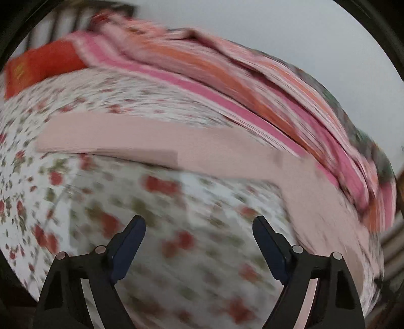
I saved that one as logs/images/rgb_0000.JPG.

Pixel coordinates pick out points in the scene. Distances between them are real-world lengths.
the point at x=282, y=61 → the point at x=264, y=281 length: 25.2 in
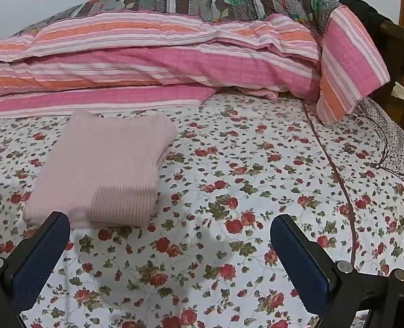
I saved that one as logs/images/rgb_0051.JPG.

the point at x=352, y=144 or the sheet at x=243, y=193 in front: the sheet at x=243, y=193
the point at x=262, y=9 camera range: 22.1 in
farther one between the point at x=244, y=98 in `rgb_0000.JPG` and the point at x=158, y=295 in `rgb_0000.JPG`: the point at x=244, y=98 in `rgb_0000.JPG`
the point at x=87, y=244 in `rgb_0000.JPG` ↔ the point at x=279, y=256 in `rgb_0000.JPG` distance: 4.9 in
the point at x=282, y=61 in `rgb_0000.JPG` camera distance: 15.5 in
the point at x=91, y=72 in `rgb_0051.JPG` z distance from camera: 21.0 in
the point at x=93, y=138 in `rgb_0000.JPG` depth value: 5.5 in
